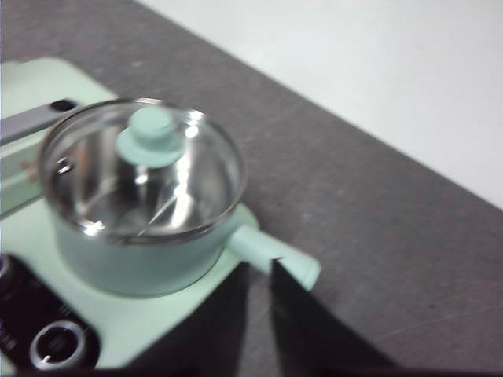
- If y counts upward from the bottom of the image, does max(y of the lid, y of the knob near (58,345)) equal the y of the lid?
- yes
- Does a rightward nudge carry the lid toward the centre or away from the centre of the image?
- toward the centre
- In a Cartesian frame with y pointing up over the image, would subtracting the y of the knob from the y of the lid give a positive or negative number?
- positive
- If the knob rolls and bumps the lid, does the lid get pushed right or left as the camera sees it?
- right
